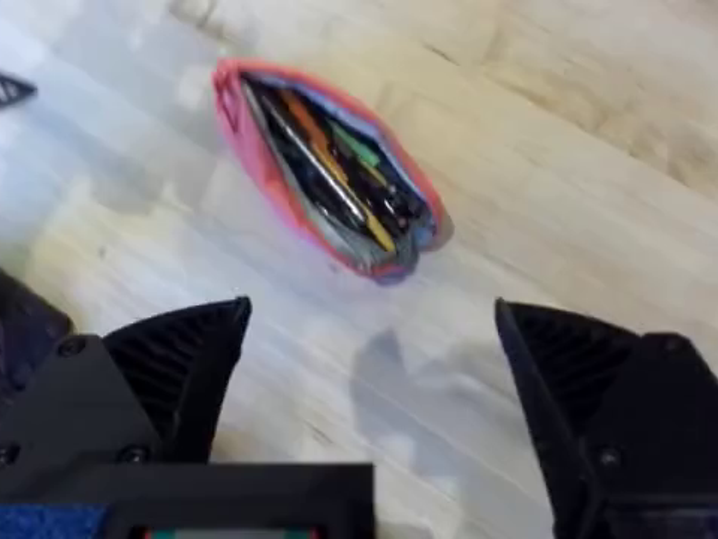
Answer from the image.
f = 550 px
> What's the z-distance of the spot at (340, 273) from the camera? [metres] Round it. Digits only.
0.48
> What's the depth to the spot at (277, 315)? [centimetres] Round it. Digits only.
48
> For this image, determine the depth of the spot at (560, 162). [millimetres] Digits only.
459
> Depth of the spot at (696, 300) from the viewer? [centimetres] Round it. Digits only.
43
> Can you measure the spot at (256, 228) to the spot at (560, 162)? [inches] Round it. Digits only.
11
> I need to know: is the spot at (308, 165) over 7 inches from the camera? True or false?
true
